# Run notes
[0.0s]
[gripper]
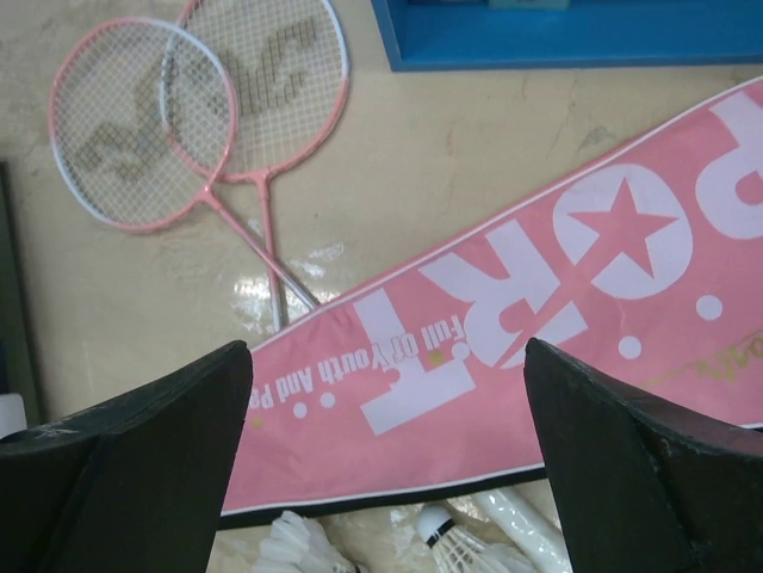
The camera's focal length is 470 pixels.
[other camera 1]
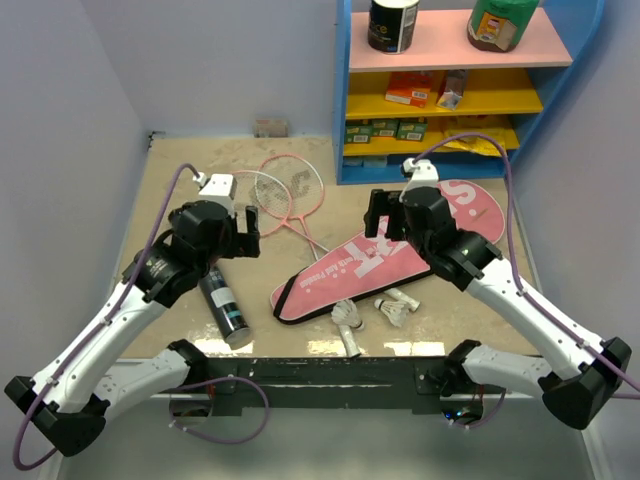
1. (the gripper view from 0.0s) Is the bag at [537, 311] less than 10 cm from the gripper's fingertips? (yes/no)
no
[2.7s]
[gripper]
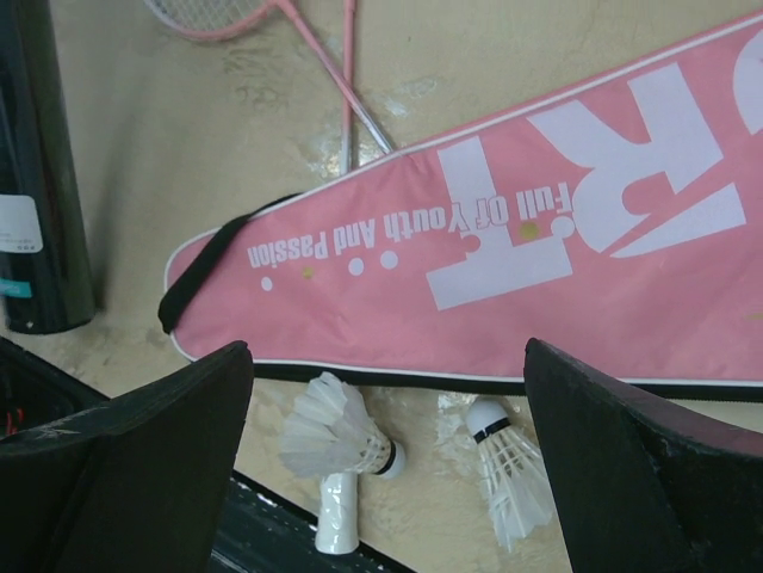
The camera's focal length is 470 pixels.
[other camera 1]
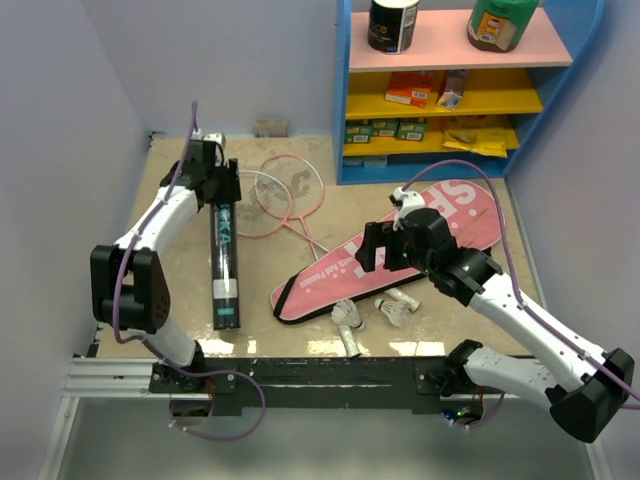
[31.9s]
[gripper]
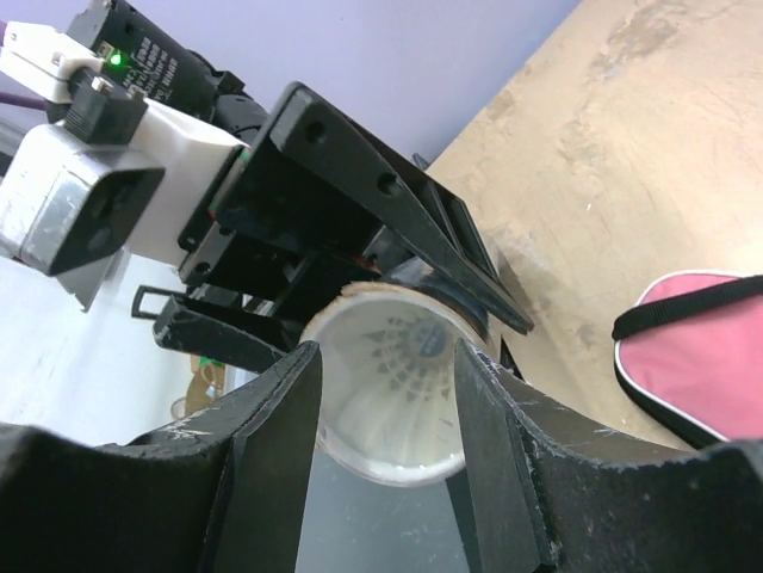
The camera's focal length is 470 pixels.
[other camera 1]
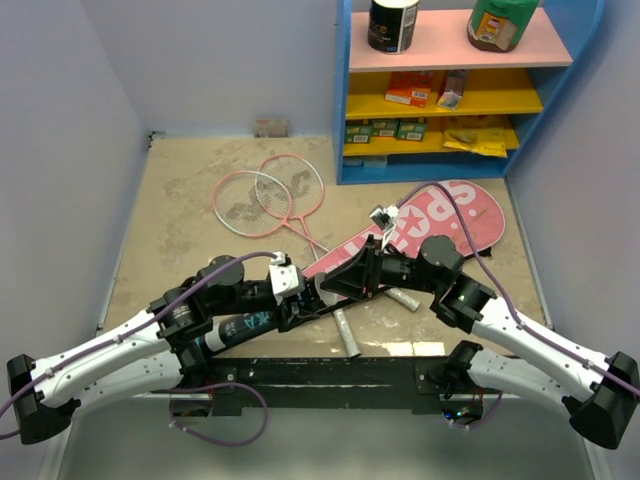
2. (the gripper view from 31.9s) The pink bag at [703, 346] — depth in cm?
Looks like 30.8 cm.
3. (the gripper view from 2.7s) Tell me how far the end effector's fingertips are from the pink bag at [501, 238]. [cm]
My estimate: 15.3 cm.
